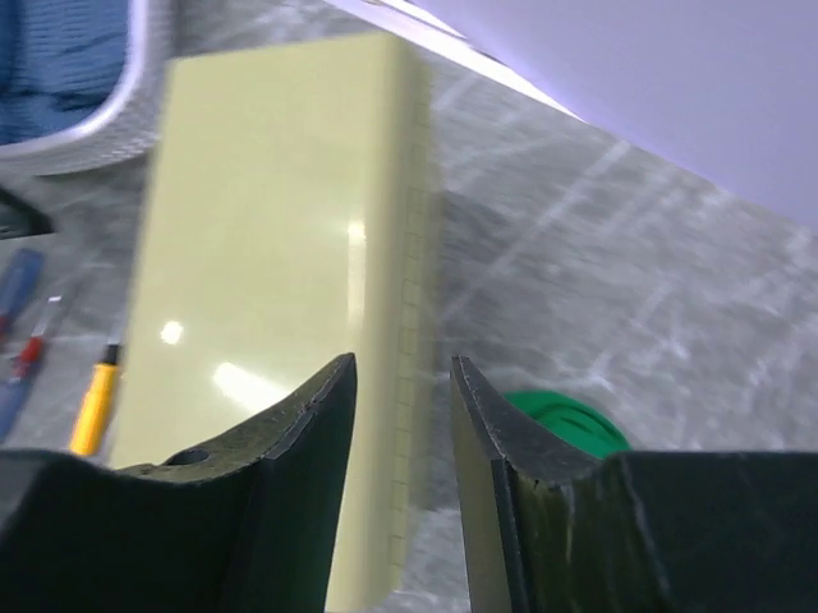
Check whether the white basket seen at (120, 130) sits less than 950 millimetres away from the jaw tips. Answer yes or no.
Yes.

